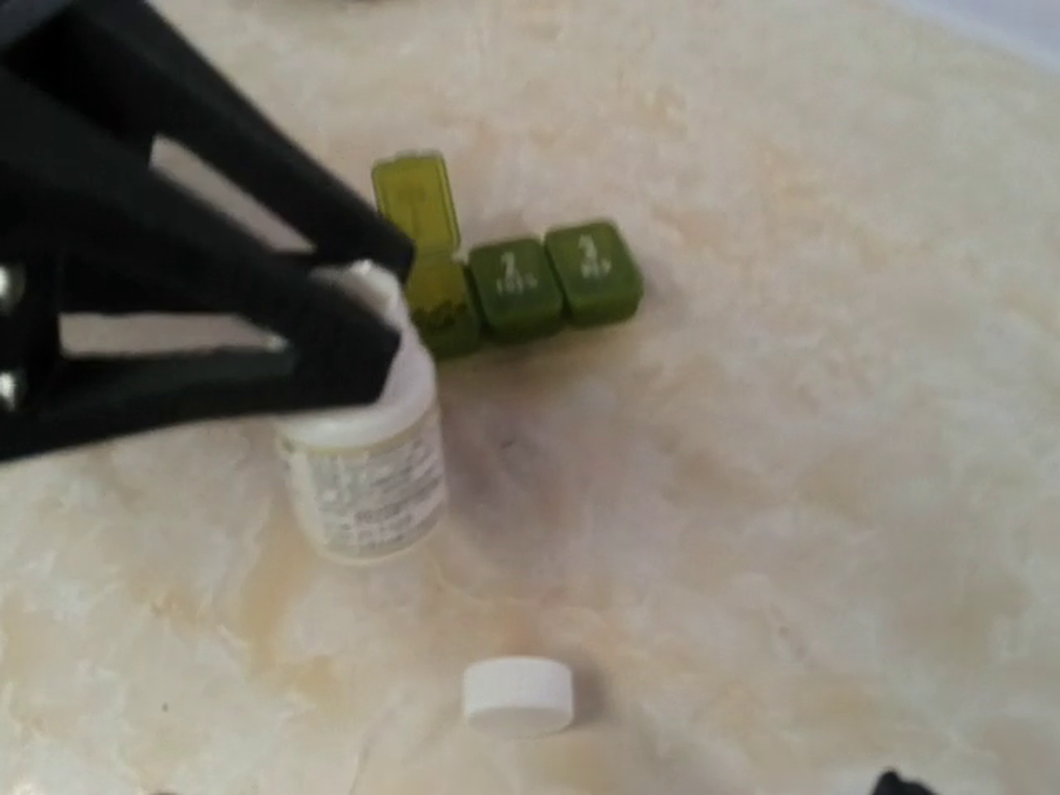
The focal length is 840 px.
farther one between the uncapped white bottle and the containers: containers
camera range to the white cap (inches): 7.9
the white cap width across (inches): 1.1
